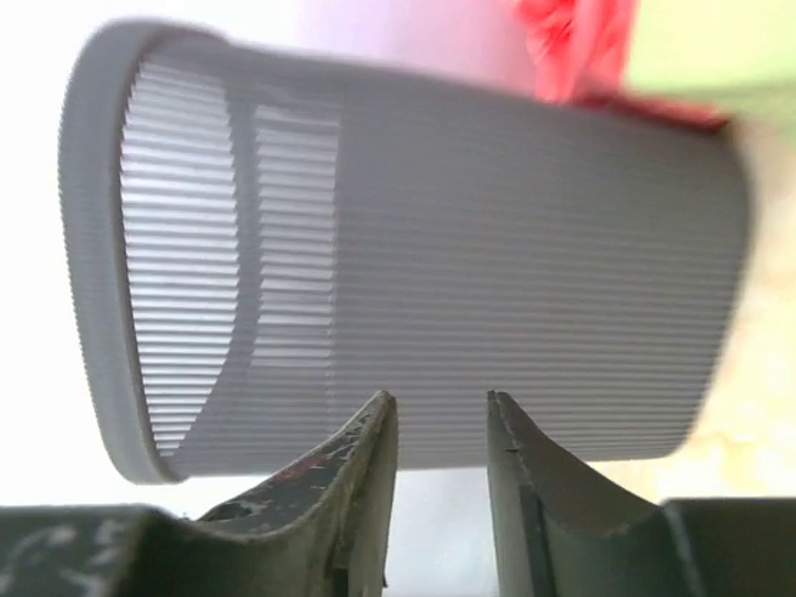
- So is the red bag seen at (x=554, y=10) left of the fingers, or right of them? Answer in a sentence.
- To reach the red bag, the hand has to go right.
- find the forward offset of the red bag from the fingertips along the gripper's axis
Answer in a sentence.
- Depth-wise, along the approach, the red bag lies in front of the fingers by 0.407 meters.
